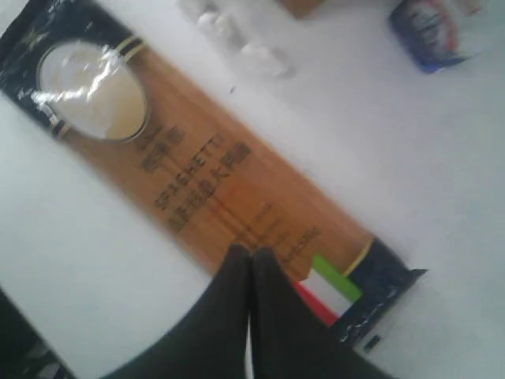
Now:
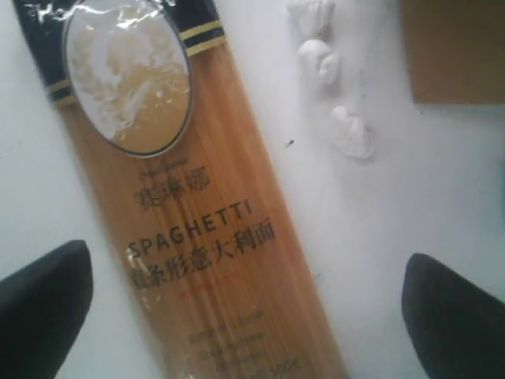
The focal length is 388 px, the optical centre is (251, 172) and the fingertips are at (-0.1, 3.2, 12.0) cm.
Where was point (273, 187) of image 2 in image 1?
[234, 121]
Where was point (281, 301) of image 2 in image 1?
[280, 191]
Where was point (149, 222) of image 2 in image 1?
[159, 180]
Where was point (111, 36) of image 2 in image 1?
[72, 74]
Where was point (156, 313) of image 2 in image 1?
[198, 242]
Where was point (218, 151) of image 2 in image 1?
[180, 112]
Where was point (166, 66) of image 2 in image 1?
[114, 76]
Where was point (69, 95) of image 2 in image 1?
[64, 124]
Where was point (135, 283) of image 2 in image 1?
[174, 228]
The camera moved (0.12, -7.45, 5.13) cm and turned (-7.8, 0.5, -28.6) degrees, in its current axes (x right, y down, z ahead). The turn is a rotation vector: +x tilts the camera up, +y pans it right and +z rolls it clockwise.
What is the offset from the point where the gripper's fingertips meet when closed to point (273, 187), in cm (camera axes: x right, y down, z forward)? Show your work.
Match in image 1: (234, 121)
Lens distortion: small
Corrected for the turn = (234, 121) rotated by (7.8, -0.5, 28.6) degrees = (271, 65)
Disparity in y = 65 - 187 = -122 px
Pixels from centre = 65 - 172 = -107 px
Depth = (focal length * move down - pixels from centre * move ahead) / disparity = (388 * (-7.45) - (-107) * 5.13) / (-122) = (-2890.6 - (-548.91)) / (-122) = -2341.69 / (-122) = 19.2 cm
Right of the camera = (x - centre x) * depth / focal length = (273 - 251) * 19.2 / 388 = 1.1 cm
Down from the camera = (y - centre y) * depth / focal length = (187 - 172) * 19.2 / 388 = 0.7 cm
From the fingertips = (right, down, depth) - fingertips = (1.1, 0.7, 19.2) - (-0.1, 3.2, 12.0) = (1.2, -2.5, 7.2) cm
Between the fingers? no
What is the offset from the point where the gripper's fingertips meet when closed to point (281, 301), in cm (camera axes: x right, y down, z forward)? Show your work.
Match in image 1: (280, 191)
Lens distortion: small
Corrected for the turn = (280, 191) rotated by (7.8, -0.5, 28.6) degrees = (277, 151)
Disparity in y = 151 - 301 = -150 px
Pixels from centre = 151 - 172 = -21 px
Depth = (focal length * move down - pixels from centre * move ahead) / disparity = (388 * (-7.45) - (-21) * 5.13) / (-150) = (-2890.6 - (-107.73)) / (-150) = -2782.87 / (-150) = 18.6 cm
Right of the camera = (x - centre x) * depth / focal length = (281 - 251) * 18.6 / 388 = 1.4 cm
Down from the camera = (y - centre y) * depth / focal length = (301 - 172) * 18.6 / 388 = 6.2 cm
From the fingertips = (right, down, depth) - fingertips = (1.4, 6.2, 18.6) - (-0.1, 3.2, 12.0) = (1.5, 3.0, 6.6) cm
Between the fingers? no
